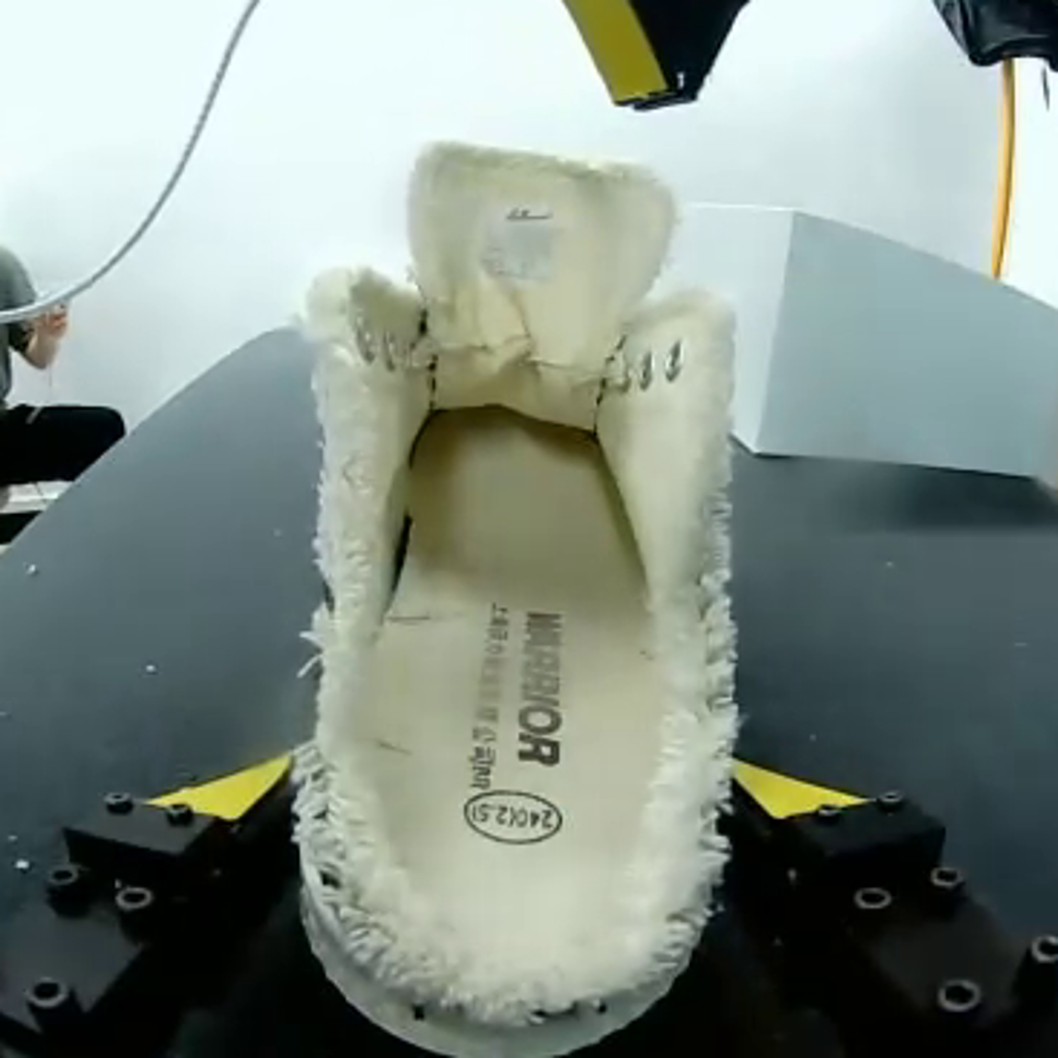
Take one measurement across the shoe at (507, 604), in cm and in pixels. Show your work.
True size ~ 6.4 cm
Edge pixels: (330, 601), (728, 608)
Size in pixels = sqrt((728 - 330)**2 + (608 - 601)**2) = 398 px
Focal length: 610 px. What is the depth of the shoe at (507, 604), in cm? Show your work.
Depth = focal length * true size / size in pixels = 610 * 6.4 / 398 = 9.8 cm
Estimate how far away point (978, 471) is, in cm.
34.9
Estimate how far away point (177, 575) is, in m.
0.198
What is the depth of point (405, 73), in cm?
107.8
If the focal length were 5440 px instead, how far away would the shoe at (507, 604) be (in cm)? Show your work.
Depth = focal length * true size / size in pixels = 5440 * 6.4 / 398 = 87.5 cm
